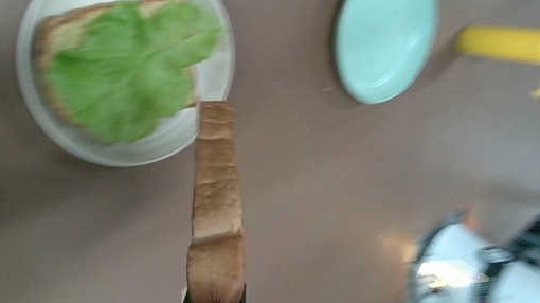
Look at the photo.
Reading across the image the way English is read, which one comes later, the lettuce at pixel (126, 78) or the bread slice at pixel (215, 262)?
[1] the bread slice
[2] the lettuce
[1] the bread slice

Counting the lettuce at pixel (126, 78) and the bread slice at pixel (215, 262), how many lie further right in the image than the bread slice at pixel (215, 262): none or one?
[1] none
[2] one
[1] none

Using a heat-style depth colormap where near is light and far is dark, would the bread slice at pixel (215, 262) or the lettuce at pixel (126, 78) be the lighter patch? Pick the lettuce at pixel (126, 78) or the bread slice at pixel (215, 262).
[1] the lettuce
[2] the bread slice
[2] the bread slice

